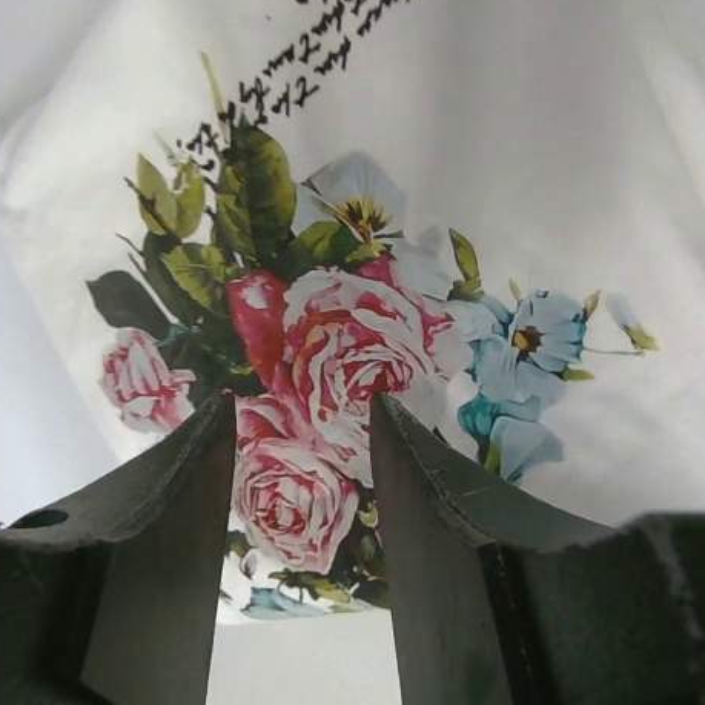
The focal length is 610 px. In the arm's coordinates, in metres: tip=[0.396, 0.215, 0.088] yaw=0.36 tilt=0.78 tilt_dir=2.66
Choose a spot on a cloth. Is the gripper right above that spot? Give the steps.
Cloth: pixel (469, 194)
Going straight down, the gripper lands at: (410, 334)
Gap right in the picture ≈ 0.016 m
Gap up in the picture ≈ 0.044 m
Picture right, in the arm's axes = (cos(yaw), sin(yaw)) = (cos(0.36), sin(0.36)) = (0.936, 0.352)
Picture up, in the arm's axes = (-sin(yaw), cos(yaw)) = (-0.352, 0.936)
Move = gap right * picture right + gap up * picture up = 0.016 * (0.936, 0.352) + 0.044 * (-0.352, 0.936) = (-0.001, 0.047) m
New position = tip + move = (0.396, 0.215) + (-0.001, 0.047) = (0.395, 0.262) m
Distance to move = sqrt((-0.001)^2 + 0.047^2) = 0.047 m
Lined up (within 0.02 m)? 0.047 >= 0.02, so no
